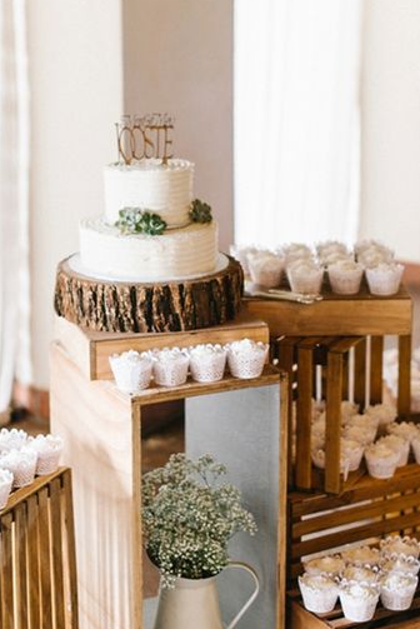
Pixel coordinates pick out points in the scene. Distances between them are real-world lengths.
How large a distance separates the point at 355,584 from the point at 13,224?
6.42 feet

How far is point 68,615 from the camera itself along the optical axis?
3.27 meters

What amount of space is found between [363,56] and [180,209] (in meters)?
3.47

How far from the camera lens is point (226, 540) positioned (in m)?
3.04

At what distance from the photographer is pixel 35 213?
4.45m

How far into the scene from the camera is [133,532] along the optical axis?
2.87 metres

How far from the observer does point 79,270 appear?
3013mm

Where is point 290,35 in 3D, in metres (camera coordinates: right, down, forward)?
(0.34, -1.16, 5.60)

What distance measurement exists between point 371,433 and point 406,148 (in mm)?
2987

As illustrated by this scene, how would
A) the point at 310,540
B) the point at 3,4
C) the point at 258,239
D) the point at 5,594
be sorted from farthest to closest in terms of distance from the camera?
the point at 258,239 > the point at 3,4 > the point at 310,540 > the point at 5,594

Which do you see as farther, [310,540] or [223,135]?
[223,135]

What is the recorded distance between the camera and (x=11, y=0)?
4.28 m

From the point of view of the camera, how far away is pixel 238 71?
5.36m

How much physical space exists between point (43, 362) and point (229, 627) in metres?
1.67

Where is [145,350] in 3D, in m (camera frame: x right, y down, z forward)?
(-0.14, 0.08, 2.89)

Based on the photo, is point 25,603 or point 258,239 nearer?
point 25,603

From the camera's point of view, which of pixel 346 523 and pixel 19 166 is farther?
pixel 19 166

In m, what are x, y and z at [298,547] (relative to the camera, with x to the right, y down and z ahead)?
(0.21, 0.55, 3.20)

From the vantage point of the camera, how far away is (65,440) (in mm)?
3212

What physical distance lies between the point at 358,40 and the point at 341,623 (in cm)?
374

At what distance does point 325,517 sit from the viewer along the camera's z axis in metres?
3.26

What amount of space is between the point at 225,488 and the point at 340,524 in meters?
0.41

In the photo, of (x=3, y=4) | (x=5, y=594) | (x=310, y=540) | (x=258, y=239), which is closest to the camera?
(x=5, y=594)
